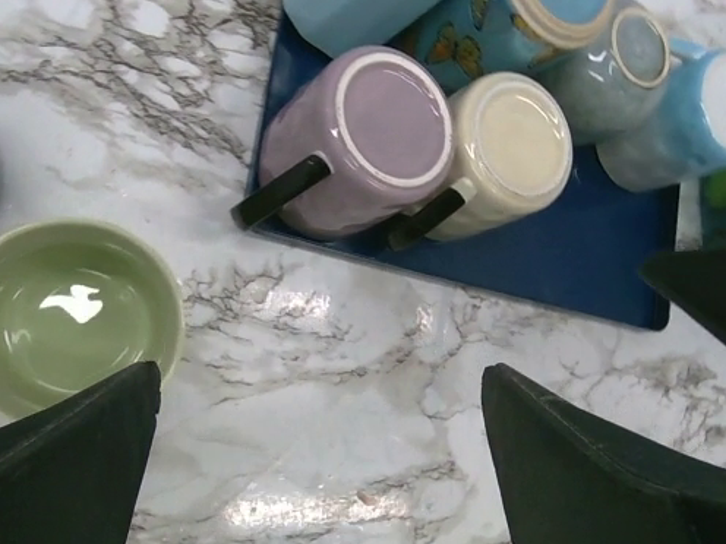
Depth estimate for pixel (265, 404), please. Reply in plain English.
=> Somewhere near 341 millimeters.
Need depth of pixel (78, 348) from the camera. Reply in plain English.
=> 298 millimeters, roughly.
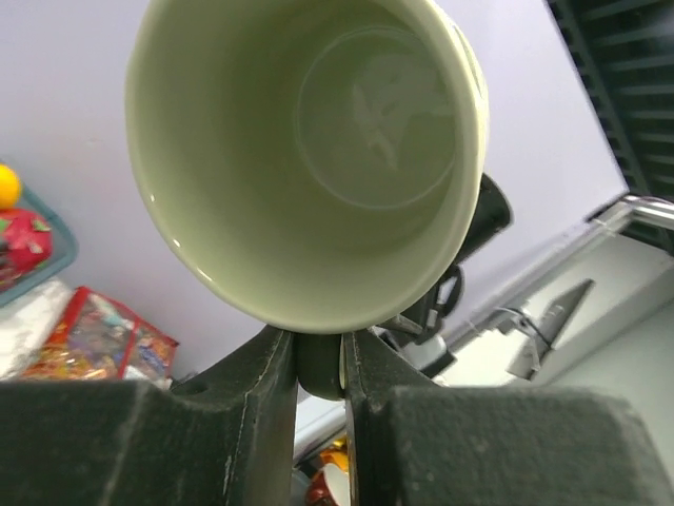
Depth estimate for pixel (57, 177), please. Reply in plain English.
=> Somewhere near 693 millimeters.
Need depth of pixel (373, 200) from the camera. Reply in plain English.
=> 165 millimeters, roughly.
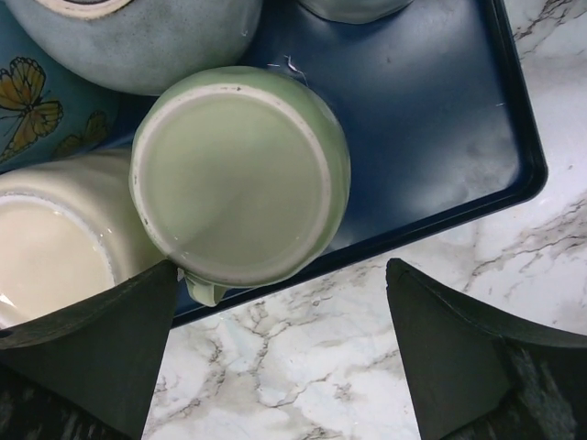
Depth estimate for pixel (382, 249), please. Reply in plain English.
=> Somewhere near 214 millimeters.
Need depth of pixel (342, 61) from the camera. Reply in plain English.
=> 192 millimeters, roughly.
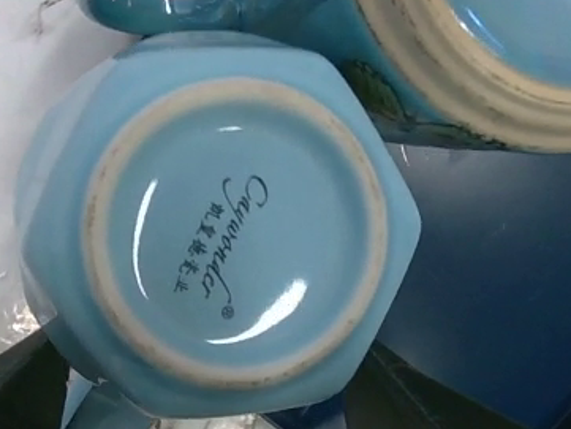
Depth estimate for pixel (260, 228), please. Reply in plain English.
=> Somewhere near 96 millimeters.
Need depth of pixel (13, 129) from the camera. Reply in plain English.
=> 197 millimeters, roughly.
